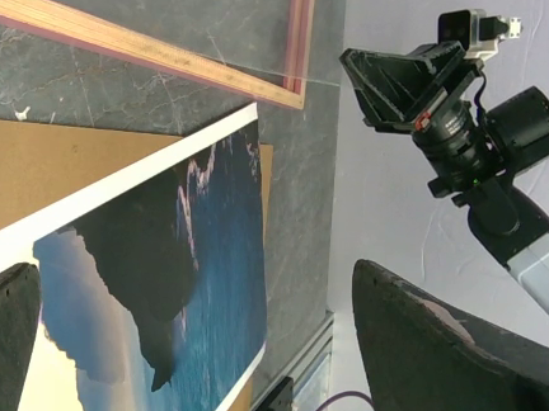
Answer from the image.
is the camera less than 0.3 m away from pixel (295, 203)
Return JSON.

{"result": false}

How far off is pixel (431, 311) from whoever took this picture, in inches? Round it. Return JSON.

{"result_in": 4}

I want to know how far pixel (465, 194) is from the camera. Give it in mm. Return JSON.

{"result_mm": 572}

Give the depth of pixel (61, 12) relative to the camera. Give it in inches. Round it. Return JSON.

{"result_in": 11}

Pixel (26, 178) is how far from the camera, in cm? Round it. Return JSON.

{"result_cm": 28}

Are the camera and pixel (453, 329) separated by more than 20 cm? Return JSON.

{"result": false}

